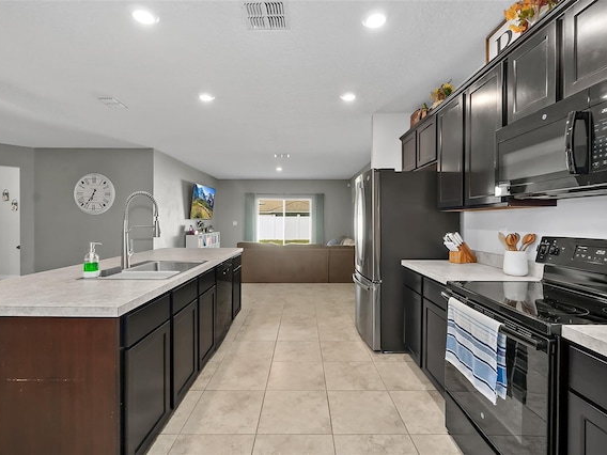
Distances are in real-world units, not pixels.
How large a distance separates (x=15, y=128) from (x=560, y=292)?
6.39 metres

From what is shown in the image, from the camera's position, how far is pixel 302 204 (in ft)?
32.8

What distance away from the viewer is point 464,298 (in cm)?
165

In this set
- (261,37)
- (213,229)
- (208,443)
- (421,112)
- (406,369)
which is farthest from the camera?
(213,229)

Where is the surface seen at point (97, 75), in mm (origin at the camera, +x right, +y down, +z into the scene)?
(-1816, -1345, 2896)

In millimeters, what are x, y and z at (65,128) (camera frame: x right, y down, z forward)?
(-3325, -1383, 4596)

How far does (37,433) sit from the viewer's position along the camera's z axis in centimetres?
143

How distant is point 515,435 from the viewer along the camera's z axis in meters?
1.26

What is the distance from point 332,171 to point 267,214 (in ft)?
9.17

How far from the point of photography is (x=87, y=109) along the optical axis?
3.79 metres

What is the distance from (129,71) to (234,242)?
24.3ft

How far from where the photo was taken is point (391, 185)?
3.02 meters

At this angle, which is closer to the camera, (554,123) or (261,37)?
(554,123)

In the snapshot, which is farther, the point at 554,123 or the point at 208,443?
the point at 208,443

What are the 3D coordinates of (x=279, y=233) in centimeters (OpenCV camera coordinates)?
(-74, 18, 1008)

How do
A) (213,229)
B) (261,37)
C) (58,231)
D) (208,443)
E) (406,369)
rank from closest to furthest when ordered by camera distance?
(208,443) < (261,37) < (406,369) < (58,231) < (213,229)

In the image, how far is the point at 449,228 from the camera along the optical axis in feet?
9.96

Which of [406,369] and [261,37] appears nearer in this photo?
[261,37]

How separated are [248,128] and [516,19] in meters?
3.32

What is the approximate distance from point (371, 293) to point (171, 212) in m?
4.86

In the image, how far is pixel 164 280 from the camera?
1.92 metres

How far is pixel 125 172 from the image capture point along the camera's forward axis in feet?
18.9

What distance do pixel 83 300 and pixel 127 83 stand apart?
7.87 feet
